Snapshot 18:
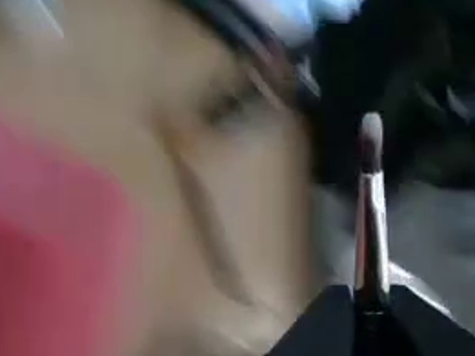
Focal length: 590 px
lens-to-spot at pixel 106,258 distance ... 17 inches
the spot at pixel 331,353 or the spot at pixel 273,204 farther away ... the spot at pixel 273,204
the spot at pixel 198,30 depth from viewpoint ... 26 inches
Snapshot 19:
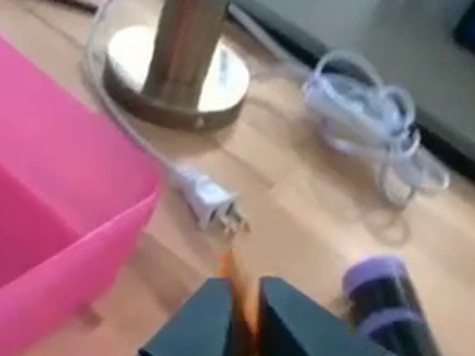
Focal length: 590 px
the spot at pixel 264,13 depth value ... 19 inches
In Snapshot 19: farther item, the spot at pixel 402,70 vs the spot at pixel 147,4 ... the spot at pixel 402,70
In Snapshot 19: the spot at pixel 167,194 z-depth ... 13 inches
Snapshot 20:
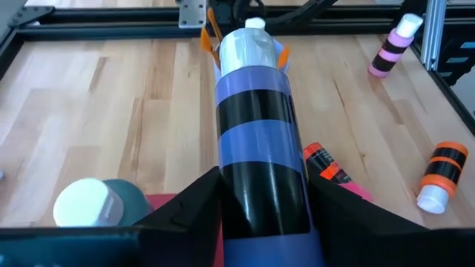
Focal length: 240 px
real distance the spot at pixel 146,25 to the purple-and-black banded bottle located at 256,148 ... 18 inches
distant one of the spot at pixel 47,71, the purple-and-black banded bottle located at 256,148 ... the spot at pixel 47,71
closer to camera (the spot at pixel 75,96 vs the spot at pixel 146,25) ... the spot at pixel 75,96
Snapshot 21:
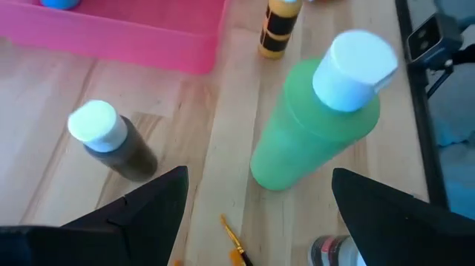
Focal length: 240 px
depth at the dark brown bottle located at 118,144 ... 6 inches
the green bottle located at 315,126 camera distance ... 4 inches
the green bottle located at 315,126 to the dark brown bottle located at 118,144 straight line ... 5 inches
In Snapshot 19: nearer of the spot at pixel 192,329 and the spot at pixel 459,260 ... the spot at pixel 192,329
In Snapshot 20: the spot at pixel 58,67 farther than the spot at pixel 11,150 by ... 3 inches
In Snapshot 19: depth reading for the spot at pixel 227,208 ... 13 inches
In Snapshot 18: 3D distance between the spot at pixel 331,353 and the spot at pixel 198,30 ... 25 inches
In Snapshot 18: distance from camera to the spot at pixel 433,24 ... 9 inches
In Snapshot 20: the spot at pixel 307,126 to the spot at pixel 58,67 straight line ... 16 inches
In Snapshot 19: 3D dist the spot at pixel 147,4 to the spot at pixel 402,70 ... 80 inches
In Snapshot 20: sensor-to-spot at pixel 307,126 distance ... 14 inches
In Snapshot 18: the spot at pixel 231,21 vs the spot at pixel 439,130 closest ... the spot at pixel 439,130
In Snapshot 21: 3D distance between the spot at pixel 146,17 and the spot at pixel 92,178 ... 8 inches
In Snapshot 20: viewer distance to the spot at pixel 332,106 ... 15 inches
